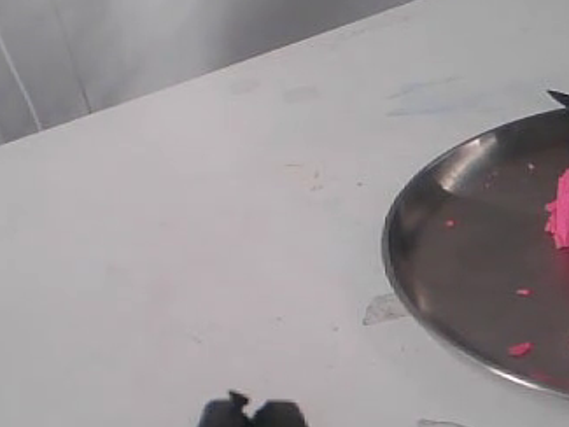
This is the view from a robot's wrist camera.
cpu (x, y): Not in view
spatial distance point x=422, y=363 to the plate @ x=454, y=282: 0.060 m
